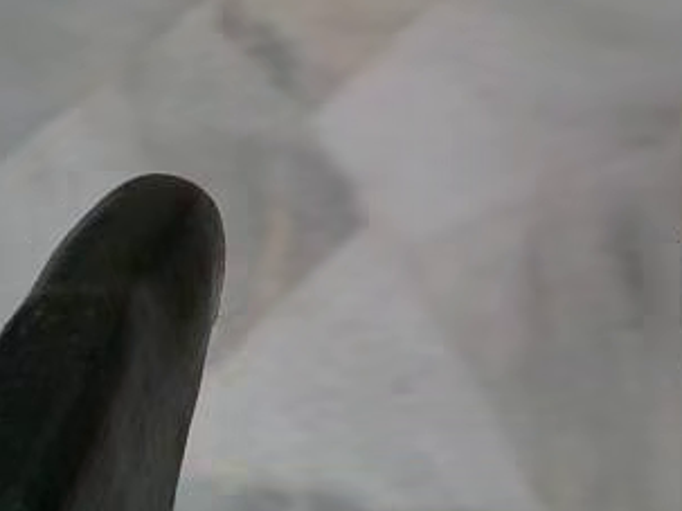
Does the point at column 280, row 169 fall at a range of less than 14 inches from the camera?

Nope.

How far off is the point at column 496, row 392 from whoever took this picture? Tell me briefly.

About 29.3 inches.

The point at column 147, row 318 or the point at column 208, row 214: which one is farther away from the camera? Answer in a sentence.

That would be the point at column 208, row 214.

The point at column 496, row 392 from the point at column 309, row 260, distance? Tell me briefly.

Around 8.1 inches.

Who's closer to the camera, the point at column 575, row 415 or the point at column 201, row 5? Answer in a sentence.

The point at column 575, row 415 is in front.

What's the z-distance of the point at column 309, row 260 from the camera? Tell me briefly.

Roughly 32.6 inches.

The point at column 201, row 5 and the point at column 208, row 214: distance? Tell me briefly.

About 35.7 inches, straight-line.

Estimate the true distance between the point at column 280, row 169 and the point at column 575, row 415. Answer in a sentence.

They're about 13.9 inches apart.

